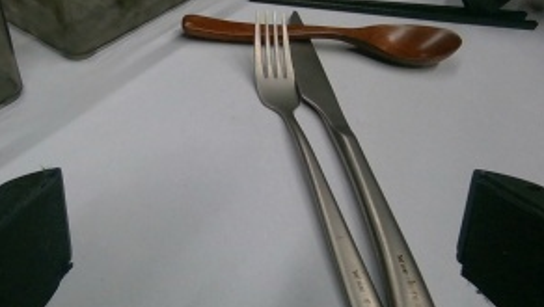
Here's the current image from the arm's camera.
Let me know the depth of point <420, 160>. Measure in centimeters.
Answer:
Approx. 21.9 cm.
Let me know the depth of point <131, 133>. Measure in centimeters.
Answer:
Approx. 19.0 cm.
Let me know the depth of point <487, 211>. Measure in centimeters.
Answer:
Approx. 8.3 cm.
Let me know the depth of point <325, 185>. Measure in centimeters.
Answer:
Approx. 18.9 cm.
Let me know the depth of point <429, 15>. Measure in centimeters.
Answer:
Approx. 33.2 cm.
